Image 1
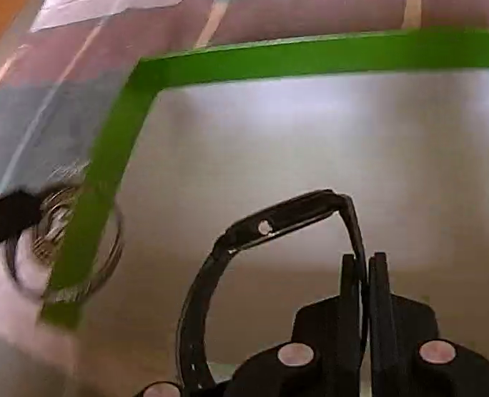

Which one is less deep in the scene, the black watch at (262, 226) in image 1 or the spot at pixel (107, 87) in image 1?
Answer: the black watch at (262, 226) in image 1
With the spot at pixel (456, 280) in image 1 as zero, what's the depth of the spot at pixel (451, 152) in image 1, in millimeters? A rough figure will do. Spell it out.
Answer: thirty-eight millimetres
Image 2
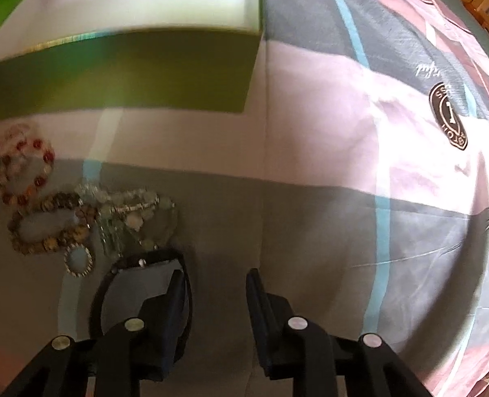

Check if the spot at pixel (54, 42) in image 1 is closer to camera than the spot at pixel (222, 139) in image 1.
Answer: no
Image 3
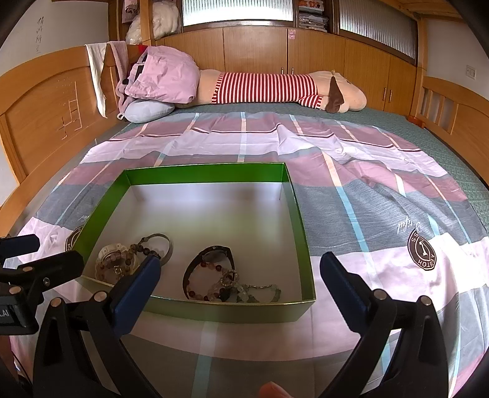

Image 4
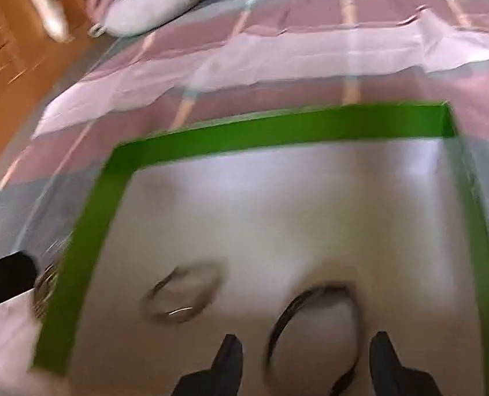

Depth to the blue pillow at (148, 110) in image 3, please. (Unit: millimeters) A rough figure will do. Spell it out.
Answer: six hundred ninety-four millimetres
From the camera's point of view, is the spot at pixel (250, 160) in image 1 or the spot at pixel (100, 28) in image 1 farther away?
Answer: the spot at pixel (100, 28) in image 1
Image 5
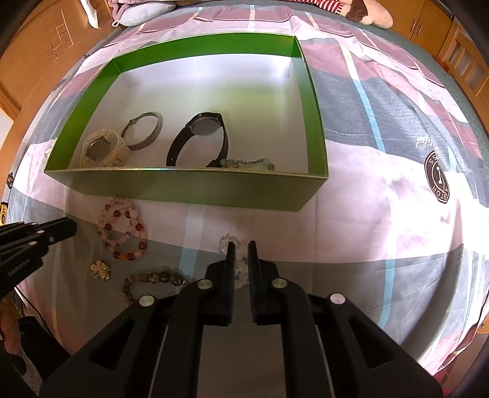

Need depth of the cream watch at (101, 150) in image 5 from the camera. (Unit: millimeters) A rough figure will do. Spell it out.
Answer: one hundred seventy-five millimetres
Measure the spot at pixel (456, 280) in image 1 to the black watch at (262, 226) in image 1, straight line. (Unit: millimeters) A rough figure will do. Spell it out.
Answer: one hundred thirty-three millimetres
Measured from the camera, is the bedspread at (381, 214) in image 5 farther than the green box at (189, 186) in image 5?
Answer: yes
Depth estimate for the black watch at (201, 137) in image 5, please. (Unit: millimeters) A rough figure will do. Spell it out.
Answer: one hundred ninety-six millimetres
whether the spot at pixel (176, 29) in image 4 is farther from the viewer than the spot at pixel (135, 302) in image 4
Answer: yes
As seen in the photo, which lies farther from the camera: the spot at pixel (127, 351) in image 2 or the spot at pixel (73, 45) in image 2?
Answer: the spot at pixel (73, 45) in image 2
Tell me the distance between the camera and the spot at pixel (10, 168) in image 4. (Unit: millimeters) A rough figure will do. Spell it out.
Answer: five hundred seventy-eight millimetres
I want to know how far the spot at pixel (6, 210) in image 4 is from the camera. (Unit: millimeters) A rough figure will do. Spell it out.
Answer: four hundred seventy-eight millimetres
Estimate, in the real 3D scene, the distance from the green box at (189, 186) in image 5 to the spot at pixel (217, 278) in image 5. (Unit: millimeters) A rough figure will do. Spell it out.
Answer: seventy millimetres
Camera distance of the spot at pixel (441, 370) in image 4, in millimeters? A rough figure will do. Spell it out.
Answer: one hundred sixty-eight millimetres
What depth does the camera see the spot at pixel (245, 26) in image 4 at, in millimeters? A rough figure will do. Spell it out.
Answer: five hundred seventy-three millimetres
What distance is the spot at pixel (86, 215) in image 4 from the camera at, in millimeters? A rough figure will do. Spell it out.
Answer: two hundred sixty-four millimetres
